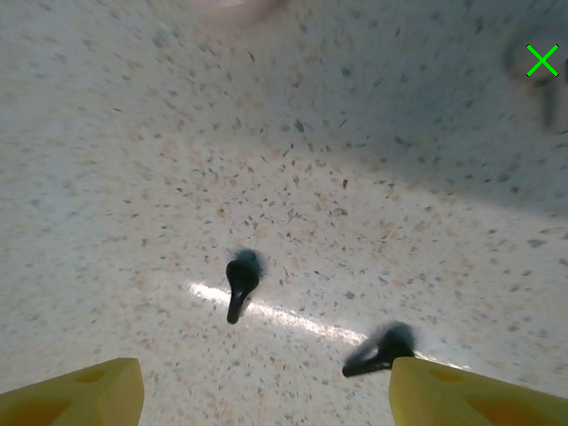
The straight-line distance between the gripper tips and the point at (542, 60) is 5 inches.
